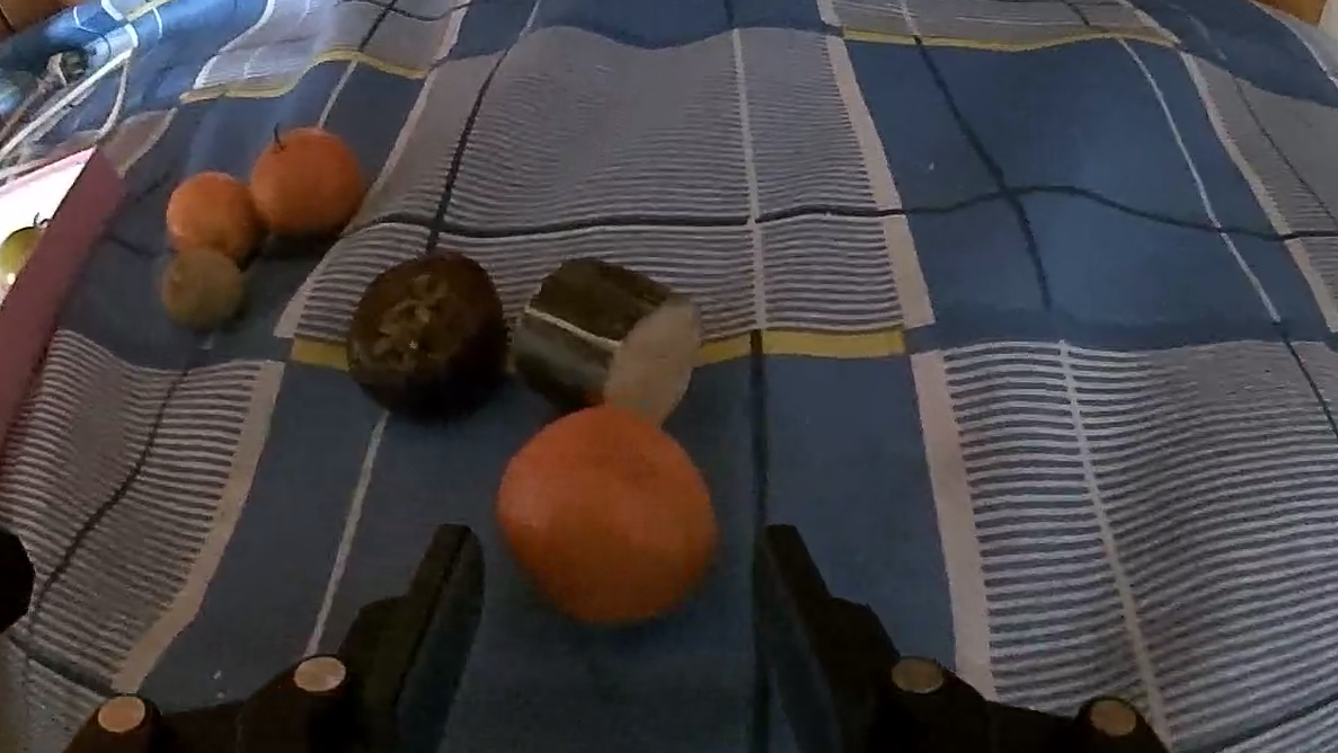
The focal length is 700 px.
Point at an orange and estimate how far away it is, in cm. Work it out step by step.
Location: (603, 507)
Endpoints: (540, 432), (679, 602)
Size in pixels = √((679 − 540)² + (602 − 432)²) = 220 px
Physical size ≈ 3.9 cm
Distance from the camera = focal length × physical size / size in pixels = 700 × 3.9 / 220 = 12.4 cm
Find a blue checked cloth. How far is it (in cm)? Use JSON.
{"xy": [1116, 360], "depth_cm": 14.6}
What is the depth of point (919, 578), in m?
0.124
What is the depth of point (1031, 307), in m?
0.156
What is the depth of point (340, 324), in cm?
18.8
